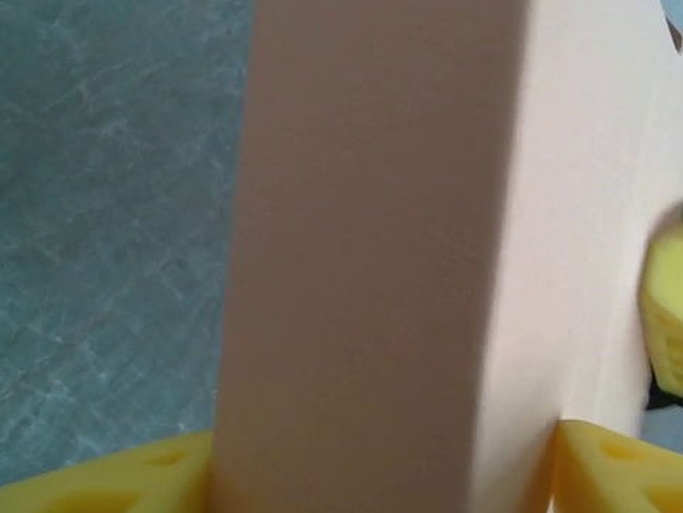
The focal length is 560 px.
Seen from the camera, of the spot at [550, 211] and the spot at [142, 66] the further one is the spot at [142, 66].
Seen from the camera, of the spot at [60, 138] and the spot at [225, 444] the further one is the spot at [60, 138].
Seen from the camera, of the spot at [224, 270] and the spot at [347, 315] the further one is the spot at [224, 270].
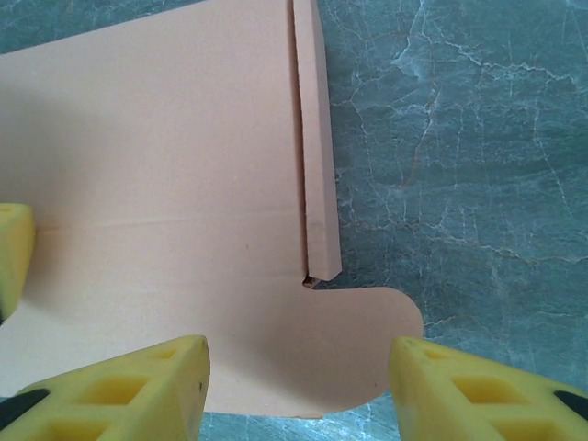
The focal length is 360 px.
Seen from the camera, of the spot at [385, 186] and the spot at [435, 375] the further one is the spot at [385, 186].
